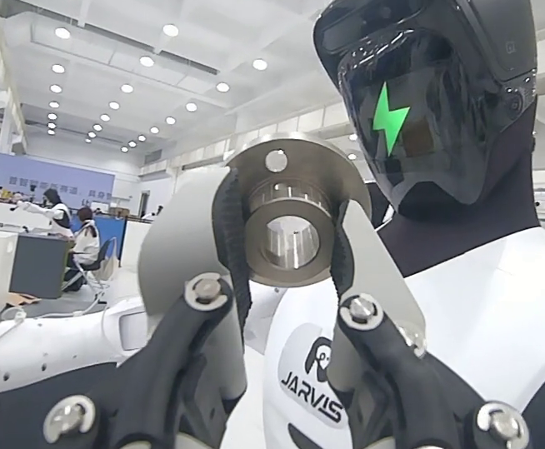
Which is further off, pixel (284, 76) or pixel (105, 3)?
pixel (284, 76)
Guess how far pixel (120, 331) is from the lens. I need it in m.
0.67 m
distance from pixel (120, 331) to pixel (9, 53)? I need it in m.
8.34 m
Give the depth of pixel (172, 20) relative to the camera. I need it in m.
6.10 m
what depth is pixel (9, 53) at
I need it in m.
6.95 m
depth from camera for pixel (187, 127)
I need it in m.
8.13 m
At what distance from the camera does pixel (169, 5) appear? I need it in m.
5.76 m
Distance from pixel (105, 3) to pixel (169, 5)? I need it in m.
1.04 m
